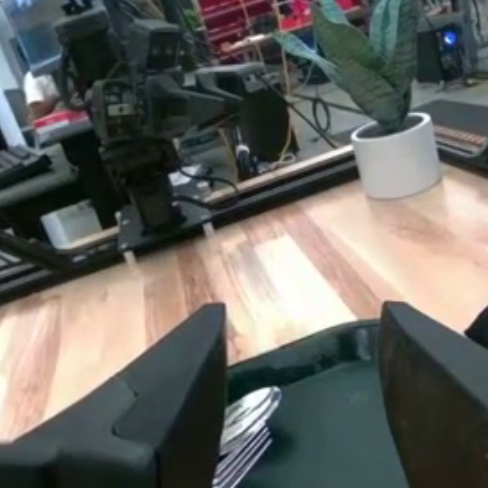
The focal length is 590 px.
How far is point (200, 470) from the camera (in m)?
0.082
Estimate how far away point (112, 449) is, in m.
0.058
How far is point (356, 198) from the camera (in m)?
0.721
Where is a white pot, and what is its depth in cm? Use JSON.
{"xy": [399, 164], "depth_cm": 66.5}
